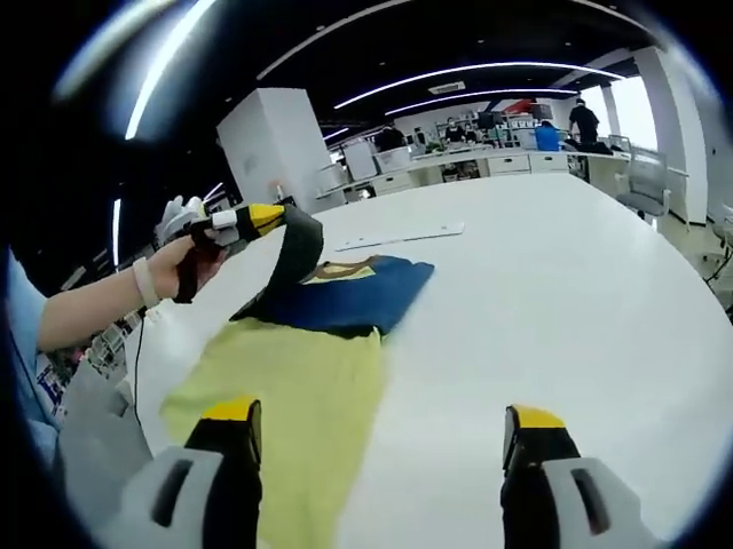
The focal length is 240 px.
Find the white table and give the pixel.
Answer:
(596,297)

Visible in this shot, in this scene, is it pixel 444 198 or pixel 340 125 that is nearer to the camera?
pixel 444 198

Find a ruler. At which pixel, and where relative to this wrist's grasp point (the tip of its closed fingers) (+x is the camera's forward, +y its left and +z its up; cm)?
(401,238), offset (35.8, -3.6, 16.4)

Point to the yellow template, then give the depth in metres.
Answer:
[292, 400], 0.206 metres

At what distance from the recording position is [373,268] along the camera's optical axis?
38.8 centimetres

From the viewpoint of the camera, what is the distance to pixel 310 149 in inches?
108.03

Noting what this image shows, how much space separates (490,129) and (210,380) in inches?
240.36

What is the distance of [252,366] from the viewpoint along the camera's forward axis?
0.27 m

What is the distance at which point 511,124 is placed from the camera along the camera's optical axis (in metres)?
3.99

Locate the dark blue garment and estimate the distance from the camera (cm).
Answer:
(344, 301), 33.0 cm

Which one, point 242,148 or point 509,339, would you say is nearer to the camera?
point 509,339

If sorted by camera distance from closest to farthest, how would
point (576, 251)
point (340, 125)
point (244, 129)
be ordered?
point (576, 251), point (244, 129), point (340, 125)

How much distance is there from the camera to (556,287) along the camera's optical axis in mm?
220

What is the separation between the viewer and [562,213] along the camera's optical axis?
0.37 m

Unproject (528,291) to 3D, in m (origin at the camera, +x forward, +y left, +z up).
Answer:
(0.235, -0.169, 0.001)

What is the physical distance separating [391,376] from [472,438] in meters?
0.09

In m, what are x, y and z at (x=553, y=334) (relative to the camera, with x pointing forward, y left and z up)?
(0.175, -0.159, -0.039)

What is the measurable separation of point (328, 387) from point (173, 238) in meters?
0.28

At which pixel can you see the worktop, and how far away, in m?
(573, 297), 0.197 m

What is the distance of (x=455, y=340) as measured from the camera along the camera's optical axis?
0.22 m

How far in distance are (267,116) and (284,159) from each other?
0.66m

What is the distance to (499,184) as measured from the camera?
66.5cm
